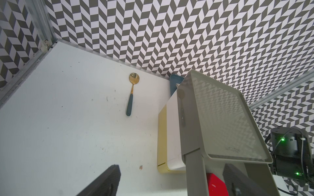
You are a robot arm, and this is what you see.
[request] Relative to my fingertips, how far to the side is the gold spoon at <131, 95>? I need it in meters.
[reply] Left by 0.133 m.
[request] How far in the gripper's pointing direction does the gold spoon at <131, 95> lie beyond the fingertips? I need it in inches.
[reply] 12.9 in.
